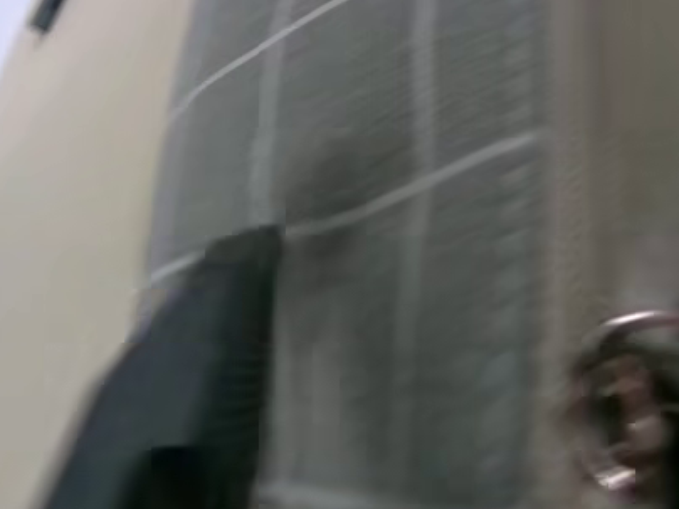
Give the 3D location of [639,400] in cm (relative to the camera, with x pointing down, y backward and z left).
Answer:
(1.5, -6.8, -3.1)

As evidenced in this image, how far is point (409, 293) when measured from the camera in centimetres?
8.6

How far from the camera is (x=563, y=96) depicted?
0.276 feet

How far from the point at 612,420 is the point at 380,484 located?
2.8cm

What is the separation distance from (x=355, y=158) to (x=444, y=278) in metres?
0.028

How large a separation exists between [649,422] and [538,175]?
3.0 centimetres

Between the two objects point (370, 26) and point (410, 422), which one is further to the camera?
point (370, 26)

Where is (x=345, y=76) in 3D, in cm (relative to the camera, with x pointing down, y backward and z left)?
(-3.0, -11.1, -0.1)

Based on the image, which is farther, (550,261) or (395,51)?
(395,51)

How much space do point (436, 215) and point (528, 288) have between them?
1.7 centimetres

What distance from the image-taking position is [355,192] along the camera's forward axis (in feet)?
0.328

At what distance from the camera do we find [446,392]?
7.9 cm

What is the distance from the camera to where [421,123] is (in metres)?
0.095

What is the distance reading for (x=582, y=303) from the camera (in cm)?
7.4

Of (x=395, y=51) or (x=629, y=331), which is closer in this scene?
(x=629, y=331)

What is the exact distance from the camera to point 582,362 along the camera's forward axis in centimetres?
7.1

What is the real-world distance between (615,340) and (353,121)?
5.4 cm

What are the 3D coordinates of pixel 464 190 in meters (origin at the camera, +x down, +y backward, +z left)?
(-0.008, -0.085, -0.016)

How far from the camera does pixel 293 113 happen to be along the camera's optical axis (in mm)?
117

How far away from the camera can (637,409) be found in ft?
0.222
